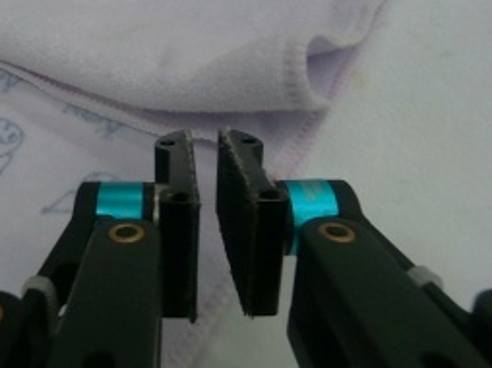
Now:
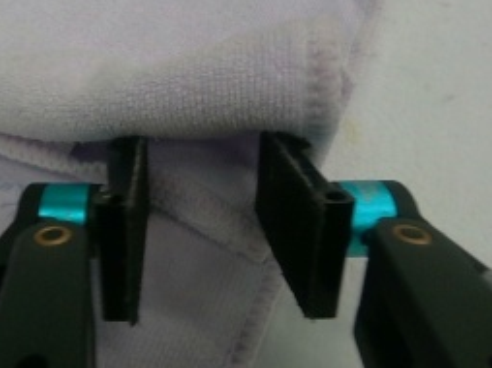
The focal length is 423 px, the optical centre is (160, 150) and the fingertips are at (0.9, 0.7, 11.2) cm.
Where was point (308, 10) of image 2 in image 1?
out of view
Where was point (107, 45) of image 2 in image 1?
[168, 25]
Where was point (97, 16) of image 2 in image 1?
[163, 4]
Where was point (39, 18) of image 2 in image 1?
[121, 7]
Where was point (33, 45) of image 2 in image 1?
[115, 24]
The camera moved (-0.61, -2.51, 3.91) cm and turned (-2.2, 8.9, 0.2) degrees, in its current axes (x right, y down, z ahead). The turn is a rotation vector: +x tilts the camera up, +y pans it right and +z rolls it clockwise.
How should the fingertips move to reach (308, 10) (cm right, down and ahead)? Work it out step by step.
In image 1: out of view, so can't triangulate
Estimated depth ≈ 15.3 cm
Right of the camera = (x - centre x) * depth / focal length = (308 - 160) * 15.3 / 423 = 5.4 cm
Down from the camera = (y - centre y) * depth / focal length = (10 - 150) * 15.3 / 423 = -5.1 cm
Offset = (right, down, depth) - fingertips = (5.4, -5.1, 15.3) - (0.9, 0.7, 11.2) = (4.5, -5.8, 4.1) cm
If I closed now, would that point be between the fingertips? no
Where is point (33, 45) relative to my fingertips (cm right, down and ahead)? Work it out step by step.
In image 1: (115, 24)
Lens distortion: small
Without the rotation = (115, 24) rotated by (2.2, -8.9, -0.2) degrees = (45, 2)
Shift in y = 2 - 45 = -43 px
Pixels from centre = 2 - 150 = -148 px
Depth = (focal length * move down - pixels from centre * move ahead) / shift = (423 * (-2.51) - (-148) * 3.91) / (-43) = (-1061.73 - (-578.68)) / (-43) = -483.05 / (-43) = 11.2 cm
Right of the camera = (x - centre x) * depth / focal length = (33 - 160) * 11.2 / 423 = -3.4 cm
Down from the camera = (y - centre y) * depth / focal length = (45 - 150) * 11.2 / 423 = -2.8 cm
Offset = (right, down, depth) - fingertips = (-3.4, -2.8, 11.2) - (0.9, 0.7, 11.2) = (-4.3, -3.5, 0.0) cm
If I closed now, would that point be between the fingertips? no
